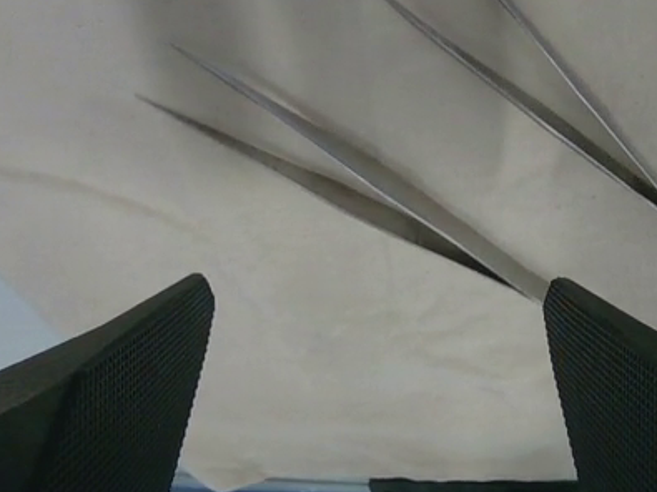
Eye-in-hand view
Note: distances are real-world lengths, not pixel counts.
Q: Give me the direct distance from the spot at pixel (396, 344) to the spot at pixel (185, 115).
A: roughly 0.115 m
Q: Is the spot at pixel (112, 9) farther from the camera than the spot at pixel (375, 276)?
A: No
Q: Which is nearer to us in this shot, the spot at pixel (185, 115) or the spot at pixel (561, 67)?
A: Pretty sure it's the spot at pixel (561, 67).
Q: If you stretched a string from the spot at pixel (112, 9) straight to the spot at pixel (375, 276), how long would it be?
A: Around 0.106 m, point to point.
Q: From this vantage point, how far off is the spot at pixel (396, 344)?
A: It's roughly 0.232 m from the lens.
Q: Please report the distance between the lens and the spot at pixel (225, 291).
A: It's about 0.220 m away.
